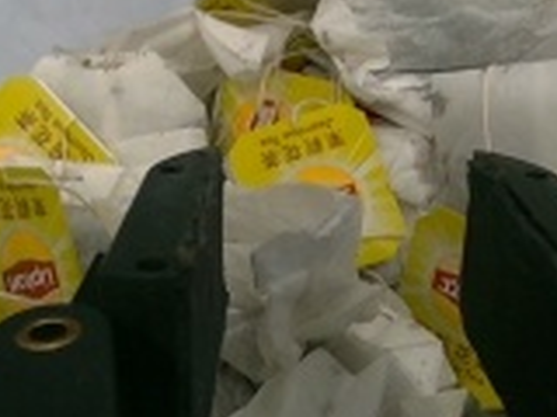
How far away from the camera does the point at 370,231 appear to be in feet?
0.471

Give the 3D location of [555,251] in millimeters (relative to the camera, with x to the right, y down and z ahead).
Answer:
(27, 4, 74)

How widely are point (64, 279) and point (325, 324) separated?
4.5 centimetres

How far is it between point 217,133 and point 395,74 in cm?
3.8

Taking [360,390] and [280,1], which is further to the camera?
[280,1]

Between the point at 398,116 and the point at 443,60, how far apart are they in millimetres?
14

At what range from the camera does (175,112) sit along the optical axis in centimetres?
15.4

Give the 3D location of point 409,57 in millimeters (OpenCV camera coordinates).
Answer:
(26, -30, 150)

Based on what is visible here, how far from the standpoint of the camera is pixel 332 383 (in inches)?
4.39

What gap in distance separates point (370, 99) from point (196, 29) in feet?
0.128

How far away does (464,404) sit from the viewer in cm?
13.9

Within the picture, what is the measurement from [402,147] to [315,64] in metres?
0.030

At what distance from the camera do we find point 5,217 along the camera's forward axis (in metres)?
0.118

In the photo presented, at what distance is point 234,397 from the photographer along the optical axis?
0.388 ft

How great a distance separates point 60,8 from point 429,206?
16.3cm

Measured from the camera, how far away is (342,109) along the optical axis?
0.150 m

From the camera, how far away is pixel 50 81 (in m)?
0.147

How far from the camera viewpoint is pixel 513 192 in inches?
3.39

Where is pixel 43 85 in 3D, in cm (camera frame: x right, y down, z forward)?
(-4.5, -2.4, 14.3)
